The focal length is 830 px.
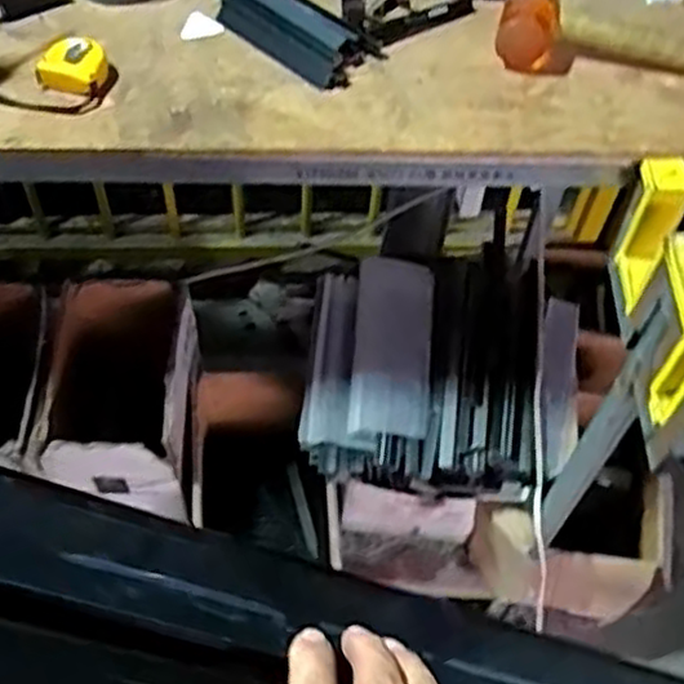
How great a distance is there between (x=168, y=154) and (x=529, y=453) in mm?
643

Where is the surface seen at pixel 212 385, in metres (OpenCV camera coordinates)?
(-0.220, 0.074, 1.388)

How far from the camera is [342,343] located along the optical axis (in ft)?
4.115

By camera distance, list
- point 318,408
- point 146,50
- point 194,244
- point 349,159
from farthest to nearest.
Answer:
point 194,244 → point 318,408 → point 146,50 → point 349,159

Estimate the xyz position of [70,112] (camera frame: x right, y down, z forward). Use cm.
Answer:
(-30.7, -25.4, 95.0)

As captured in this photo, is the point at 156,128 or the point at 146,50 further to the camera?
the point at 146,50

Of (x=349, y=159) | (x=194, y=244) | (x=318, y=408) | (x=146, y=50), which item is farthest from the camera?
(x=194, y=244)

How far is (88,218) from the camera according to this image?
1.846m

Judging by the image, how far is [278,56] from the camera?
988mm

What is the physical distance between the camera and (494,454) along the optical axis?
1.191m

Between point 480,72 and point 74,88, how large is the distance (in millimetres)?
451

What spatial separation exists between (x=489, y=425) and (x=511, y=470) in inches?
3.07

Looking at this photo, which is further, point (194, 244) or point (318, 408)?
point (194, 244)

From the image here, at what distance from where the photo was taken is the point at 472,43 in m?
1.021

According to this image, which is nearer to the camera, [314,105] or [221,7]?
[314,105]

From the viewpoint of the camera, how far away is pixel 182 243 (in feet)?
6.107

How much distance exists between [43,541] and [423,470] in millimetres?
865

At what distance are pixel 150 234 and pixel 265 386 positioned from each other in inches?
24.75

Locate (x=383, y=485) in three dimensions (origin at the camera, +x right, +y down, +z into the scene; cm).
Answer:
(6.2, 22.1, 126.3)

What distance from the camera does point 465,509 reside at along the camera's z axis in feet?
4.298

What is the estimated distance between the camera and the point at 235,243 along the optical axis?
1.885 meters

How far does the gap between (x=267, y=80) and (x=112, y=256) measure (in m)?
1.013

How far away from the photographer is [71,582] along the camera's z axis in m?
0.347
